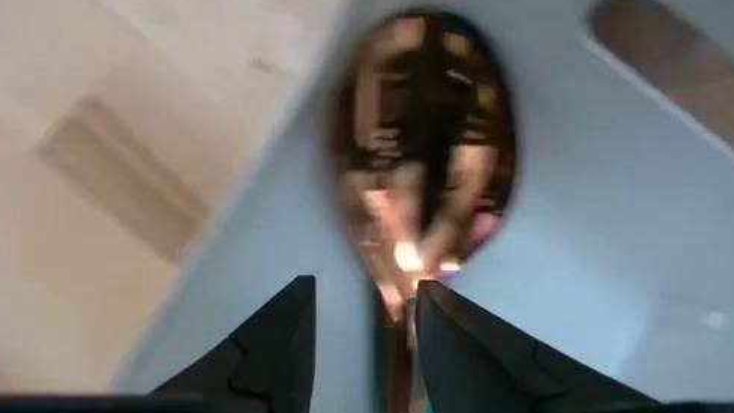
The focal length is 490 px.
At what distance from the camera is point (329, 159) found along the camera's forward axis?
14.5 centimetres

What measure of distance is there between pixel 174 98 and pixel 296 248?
0.055 m

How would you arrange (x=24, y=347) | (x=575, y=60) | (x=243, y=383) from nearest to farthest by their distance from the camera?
(x=243, y=383)
(x=24, y=347)
(x=575, y=60)

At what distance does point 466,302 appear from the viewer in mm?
92

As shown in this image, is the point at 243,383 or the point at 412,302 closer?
the point at 243,383

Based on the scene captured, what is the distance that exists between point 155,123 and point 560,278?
13.2 centimetres

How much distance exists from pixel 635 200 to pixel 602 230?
14 mm

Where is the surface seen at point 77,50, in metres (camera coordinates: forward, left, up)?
(0.129, 0.081, 0.044)

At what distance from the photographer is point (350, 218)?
144 mm

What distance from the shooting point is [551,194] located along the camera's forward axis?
6.40 inches

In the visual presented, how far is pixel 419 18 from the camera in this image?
141 mm

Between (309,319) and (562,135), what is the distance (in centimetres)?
11.2

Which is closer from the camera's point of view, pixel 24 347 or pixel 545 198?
pixel 24 347

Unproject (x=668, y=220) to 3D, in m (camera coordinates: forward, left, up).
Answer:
(0.161, -0.094, -0.004)

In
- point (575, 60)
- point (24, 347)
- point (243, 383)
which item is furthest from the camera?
point (575, 60)

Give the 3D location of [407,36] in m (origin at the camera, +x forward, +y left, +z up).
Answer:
(0.140, -0.011, 0.048)

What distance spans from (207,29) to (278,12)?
0.021m

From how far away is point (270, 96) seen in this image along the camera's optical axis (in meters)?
0.141

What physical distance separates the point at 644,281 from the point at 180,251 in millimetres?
146

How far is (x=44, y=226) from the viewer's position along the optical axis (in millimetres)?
127

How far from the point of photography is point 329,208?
0.475ft

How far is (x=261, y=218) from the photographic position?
0.461ft
